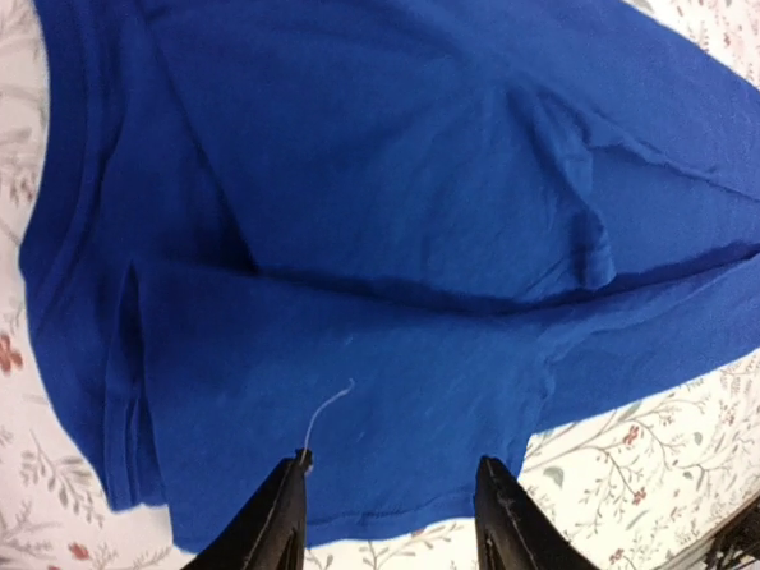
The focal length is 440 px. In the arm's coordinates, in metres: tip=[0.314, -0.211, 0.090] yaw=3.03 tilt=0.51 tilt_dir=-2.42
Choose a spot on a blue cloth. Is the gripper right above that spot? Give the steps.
Blue cloth: pixel (451, 185)
Spot straight below the gripper: (327, 384)
Offset right in the picture ≈ 0.058 m
Offset up in the picture ≈ 0.076 m
Picture right, in the arm's axes = (cos(yaw), sin(yaw)) = (cos(3.03), sin(3.03)) = (-0.994, 0.111)
Picture up, in the arm's axes = (-sin(yaw), cos(yaw)) = (-0.111, -0.994)
Move = offset right · picture right + offset up · picture up = 0.058 · (-0.994, 0.111) + 0.076 · (-0.111, -0.994) = (-0.066, -0.069) m
New position = tip + move = (0.314, -0.211) + (-0.066, -0.069) = (0.248, -0.280) m
Length of the move = √((-0.066)² + (-0.069)²) = 0.095 m
Lined up (within 0.02 m)? 0.095 ≥ 0.02, so no
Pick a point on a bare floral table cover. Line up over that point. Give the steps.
Bare floral table cover: pixel (632, 481)
Spot straight below the gripper: (327, 384)
Offset right in the picture ≈ 0.227 m
Offset up in the picture ≈ -0.130 m
Picture right, in the arm's axes = (cos(yaw), sin(yaw)) = (cos(3.03), sin(3.03)) = (-0.994, 0.111)
Picture up, in the arm's axes = (-sin(yaw), cos(yaw)) = (-0.111, -0.994)
Move = offset right · picture right + offset up · picture up = 0.227 · (-0.994, 0.111) + (-0.130) · (-0.111, -0.994) = (-0.211, 0.154) m
New position = tip + move = (0.314, -0.211) + (-0.211, 0.154) = (0.103, -0.057) m
Length of the move = √((-0.211)² + 0.154²) = 0.261 m
Lined up before moving (within 0.02 m)? 0.261 ≥ 0.02, so no
